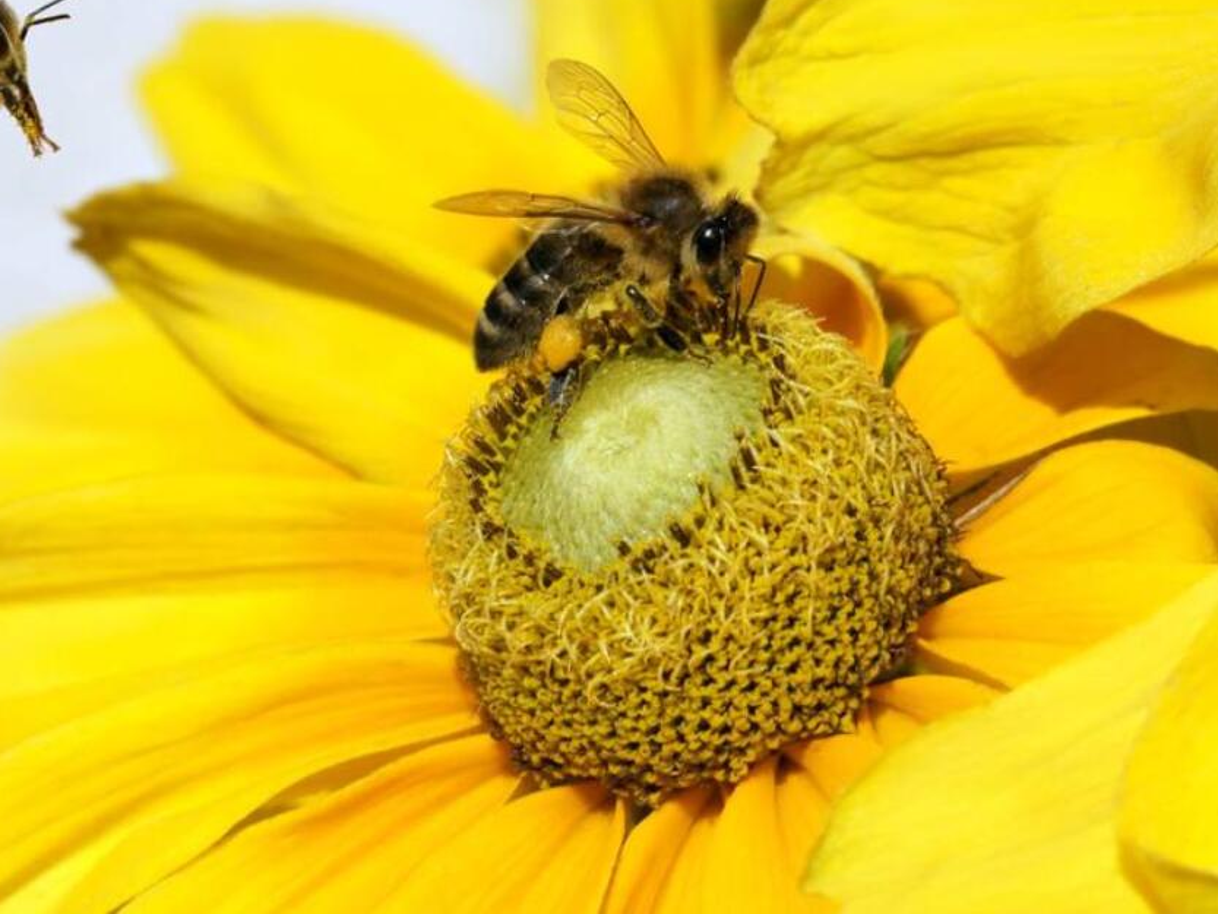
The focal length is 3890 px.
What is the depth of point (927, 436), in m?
0.153
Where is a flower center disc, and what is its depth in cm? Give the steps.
Pixel: (689, 546)
Edges: (470, 669), (908, 424)
Apparent size = √((908 − 470)² + (669 − 424)²) = 502 px
Physical size ≈ 1.9 cm
Distance from the camera = focal length × physical size / apparent size = 3890 × 1.9 / 502 = 14.7 cm
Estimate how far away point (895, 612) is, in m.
0.148
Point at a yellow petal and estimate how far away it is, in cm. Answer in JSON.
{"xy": [70, 619], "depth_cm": 16.4}
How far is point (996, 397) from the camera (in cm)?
15.2
